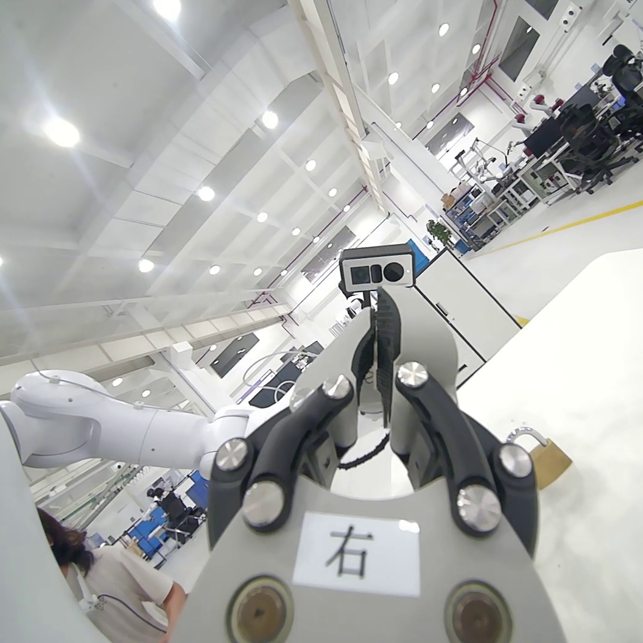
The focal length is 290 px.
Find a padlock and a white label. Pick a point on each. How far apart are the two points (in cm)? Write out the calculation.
Padlock: at (550, 463), depth ≈ 28.1 cm
White label: at (341, 552), depth ≈ 5.6 cm
Offset in the image plane ≈ 21.3 cm
Depth offset = 28.1 - 5.6 = 22.5 cm
Straight-line distance = √(offset in the image plane² + depth offset²) = √(21.3² + 22.5²) = 31.0 cm
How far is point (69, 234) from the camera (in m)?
3.223
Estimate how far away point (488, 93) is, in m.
6.324
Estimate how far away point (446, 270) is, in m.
2.003
